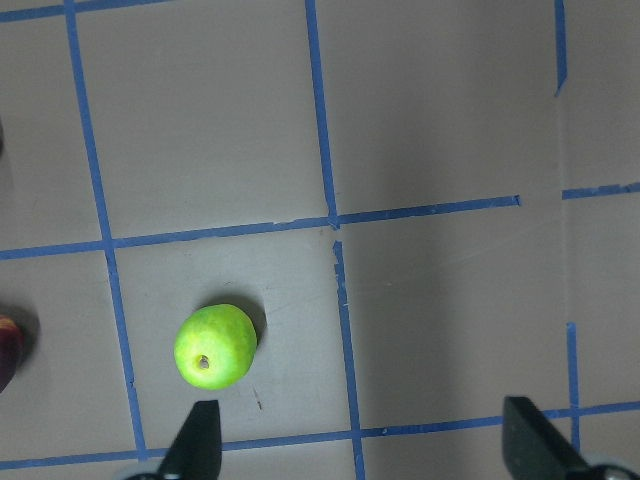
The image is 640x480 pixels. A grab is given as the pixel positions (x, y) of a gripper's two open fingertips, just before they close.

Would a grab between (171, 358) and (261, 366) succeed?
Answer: Yes

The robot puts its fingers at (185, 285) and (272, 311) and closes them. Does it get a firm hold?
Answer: No

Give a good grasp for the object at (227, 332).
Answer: [[178, 319], [255, 369]]

